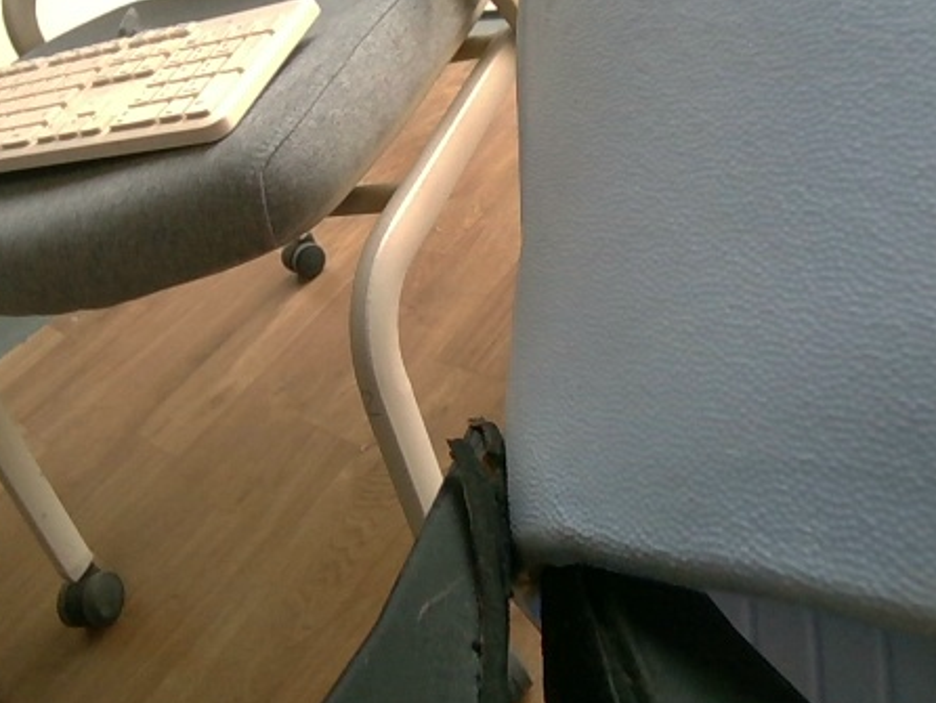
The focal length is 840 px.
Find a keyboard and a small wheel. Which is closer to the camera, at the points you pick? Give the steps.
Keyboard: at (95, 89), depth ≈ 54.2 cm
Small wheel: at (91, 603), depth ≈ 84.1 cm
Compare the depths: 54.2 < 84.1
Answer: keyboard
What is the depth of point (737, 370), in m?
0.065
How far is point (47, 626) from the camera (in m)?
0.883
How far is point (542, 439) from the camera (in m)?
0.078
